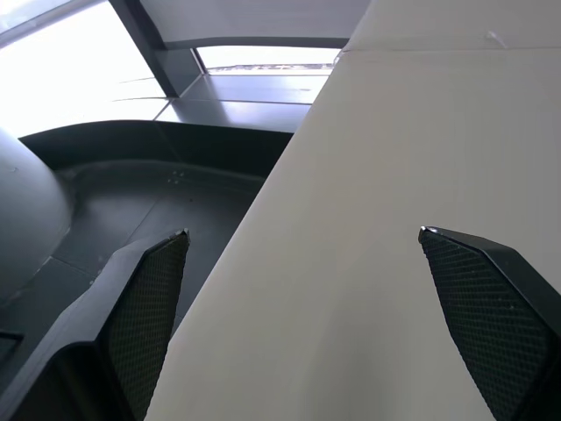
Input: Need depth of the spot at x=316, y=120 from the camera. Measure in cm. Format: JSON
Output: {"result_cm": 27.2}
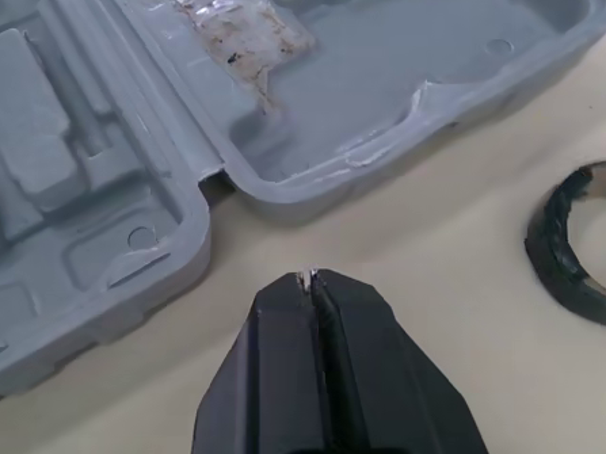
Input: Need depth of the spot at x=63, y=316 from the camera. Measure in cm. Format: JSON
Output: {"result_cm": 11.5}
